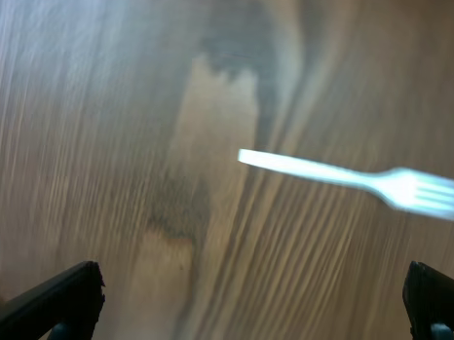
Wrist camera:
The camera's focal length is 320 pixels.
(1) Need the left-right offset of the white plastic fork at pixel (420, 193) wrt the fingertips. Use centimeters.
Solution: Looks like 13 centimeters right.
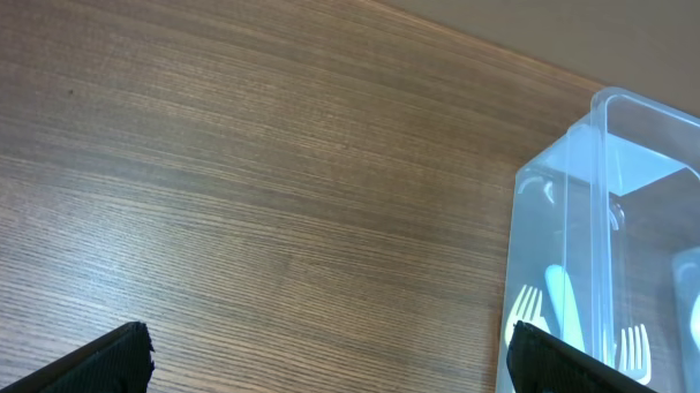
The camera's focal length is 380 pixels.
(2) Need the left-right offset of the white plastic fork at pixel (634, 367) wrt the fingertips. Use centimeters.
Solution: Looks like 24 centimeters right.
